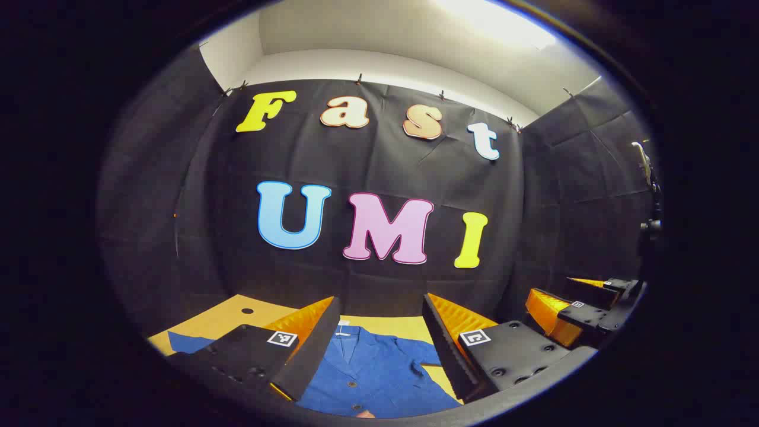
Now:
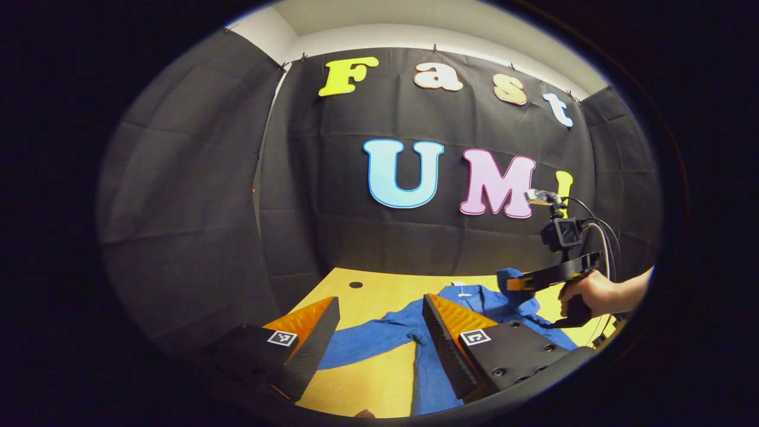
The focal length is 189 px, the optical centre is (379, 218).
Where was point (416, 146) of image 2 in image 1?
[304, 189]
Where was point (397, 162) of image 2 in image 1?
[284, 205]
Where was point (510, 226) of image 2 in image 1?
[401, 271]
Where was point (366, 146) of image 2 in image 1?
[259, 187]
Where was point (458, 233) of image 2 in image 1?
[343, 276]
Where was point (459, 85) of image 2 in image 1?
[364, 121]
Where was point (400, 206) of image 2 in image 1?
[285, 246]
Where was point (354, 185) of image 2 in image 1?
[248, 223]
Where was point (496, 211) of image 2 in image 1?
[382, 257]
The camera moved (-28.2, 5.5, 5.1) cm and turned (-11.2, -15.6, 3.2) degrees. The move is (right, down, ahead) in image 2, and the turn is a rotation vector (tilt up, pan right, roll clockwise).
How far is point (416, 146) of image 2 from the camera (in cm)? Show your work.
In image 1: (304, 189)
Lens distortion: too large to triangulate
Depth ~ 73.6 cm
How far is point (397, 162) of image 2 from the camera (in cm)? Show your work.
In image 1: (284, 205)
Lens distortion: too large to triangulate
Depth ~ 75.7 cm
